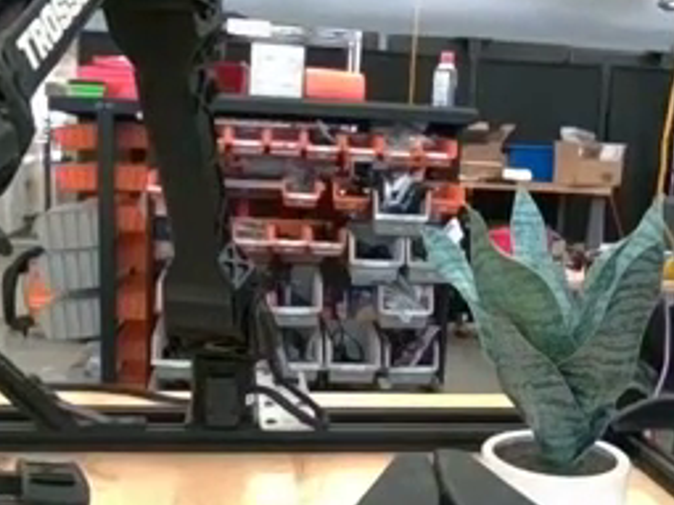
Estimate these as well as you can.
Depth check: which is nearer the camera, the spot at [67, 313] or the spot at [551, 146]? -> spot at [67, 313]
How far back from the lens is the spot at [522, 67], in m? No need to be exact. Digits only. -> 4.9
What's the range from the camera to the spot at [426, 170], in m? No need to be exact. Digits only. -> 2.4
